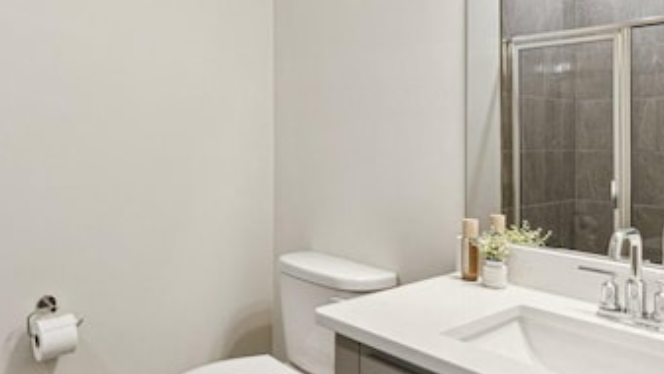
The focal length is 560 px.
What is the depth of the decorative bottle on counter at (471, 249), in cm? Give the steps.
Opposite edges: (469, 217), (469, 281)
Real size ≈ 16.7 cm
Size in the image = 281 - 217 = 64 px
Distance = focal length * real size / size in the image = 560 * 16.7 / 64 = 146.1 cm
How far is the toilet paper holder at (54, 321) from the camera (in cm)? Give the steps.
Opposite edges: (26, 320), (82, 320)
Real size ≈ 17.5 cm
Size in the image = 82 - 26 = 56 px
Distance = focal length * real size / size in the image = 560 * 17.5 / 56 = 175.0 cm
